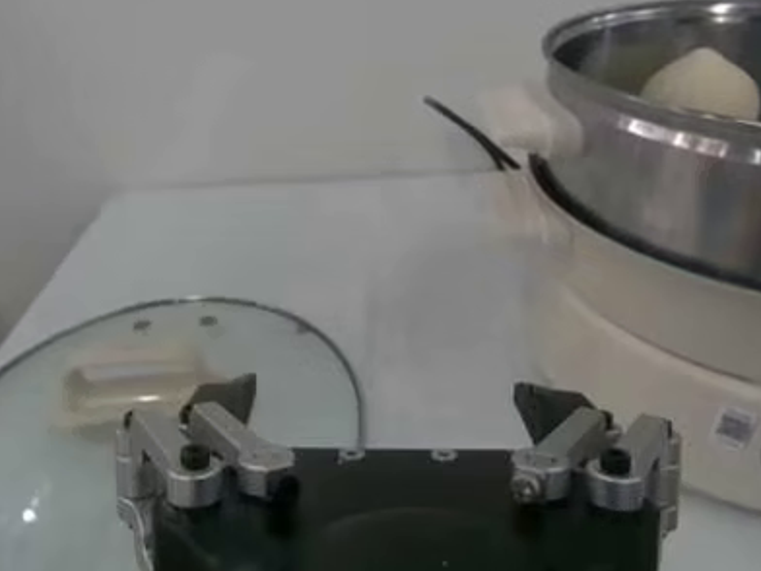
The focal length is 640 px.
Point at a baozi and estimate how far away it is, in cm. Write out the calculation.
Location: (713, 82)
Edges: (654, 72), (757, 88)
Size in pixels = sqrt((757 - 654)**2 + (88 - 72)**2) = 104 px
Real size ~ 6.4 cm
Depth = focal length * real size / size in pixels = 640 * 6.4 / 104 = 39.4 cm
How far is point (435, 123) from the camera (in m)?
0.709
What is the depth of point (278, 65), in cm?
67.7
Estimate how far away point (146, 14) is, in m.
0.651
